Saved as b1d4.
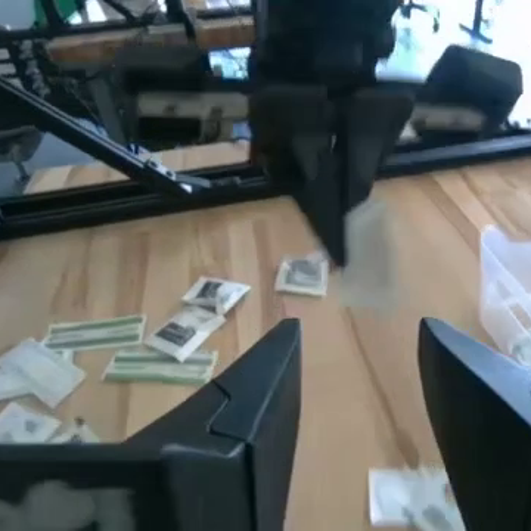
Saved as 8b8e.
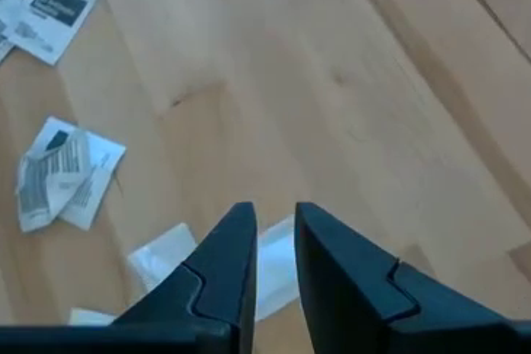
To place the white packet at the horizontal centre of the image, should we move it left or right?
right
